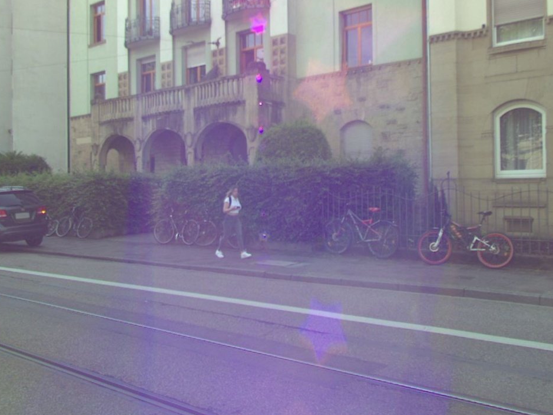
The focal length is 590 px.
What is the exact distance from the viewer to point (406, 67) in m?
18.1

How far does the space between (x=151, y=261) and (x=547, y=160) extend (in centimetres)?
1075

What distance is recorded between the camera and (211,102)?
67.5 feet

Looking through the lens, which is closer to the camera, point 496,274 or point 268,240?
point 496,274

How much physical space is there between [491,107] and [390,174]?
12.7 ft

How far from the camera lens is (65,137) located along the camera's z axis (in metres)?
35.8

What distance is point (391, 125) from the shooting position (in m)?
18.5

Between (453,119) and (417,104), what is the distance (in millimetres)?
1385

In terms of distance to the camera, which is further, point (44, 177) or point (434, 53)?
point (44, 177)

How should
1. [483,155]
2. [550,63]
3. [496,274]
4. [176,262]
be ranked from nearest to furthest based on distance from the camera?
[496,274]
[176,262]
[550,63]
[483,155]

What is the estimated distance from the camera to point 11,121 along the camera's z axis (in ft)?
135

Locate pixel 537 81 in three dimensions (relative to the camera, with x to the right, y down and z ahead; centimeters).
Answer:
(698, -330, 1584)

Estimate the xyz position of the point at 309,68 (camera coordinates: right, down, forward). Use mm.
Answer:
(1149, -4730, 20399)

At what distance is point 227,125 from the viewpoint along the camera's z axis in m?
22.3

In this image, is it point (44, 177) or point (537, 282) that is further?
point (44, 177)

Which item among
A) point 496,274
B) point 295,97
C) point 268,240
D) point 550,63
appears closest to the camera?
point 496,274

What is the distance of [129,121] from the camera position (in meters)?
23.7

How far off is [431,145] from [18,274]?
11851 mm

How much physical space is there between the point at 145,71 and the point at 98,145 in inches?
155

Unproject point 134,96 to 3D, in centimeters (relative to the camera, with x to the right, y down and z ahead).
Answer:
(-643, -487, 2616)

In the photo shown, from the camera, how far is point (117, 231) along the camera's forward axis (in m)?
19.0

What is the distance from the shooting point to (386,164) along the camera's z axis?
15119mm

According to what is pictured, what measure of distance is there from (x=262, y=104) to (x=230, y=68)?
11.8ft
